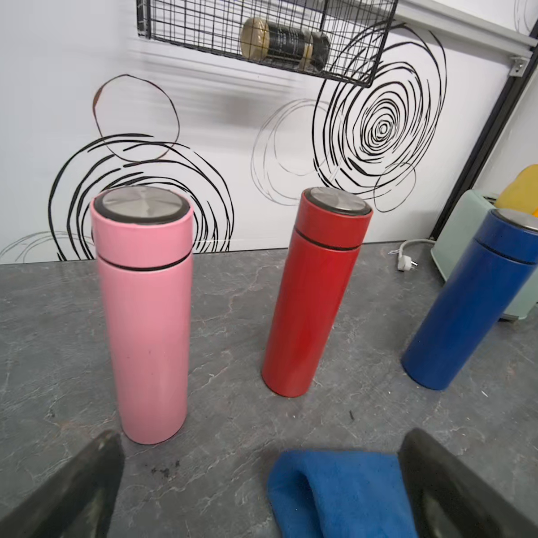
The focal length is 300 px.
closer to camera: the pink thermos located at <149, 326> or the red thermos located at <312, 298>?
The pink thermos.
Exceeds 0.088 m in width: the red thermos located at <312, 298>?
No.
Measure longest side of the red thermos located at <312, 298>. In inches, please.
8.8 in.
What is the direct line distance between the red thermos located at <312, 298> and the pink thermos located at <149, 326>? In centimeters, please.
14.6 cm.
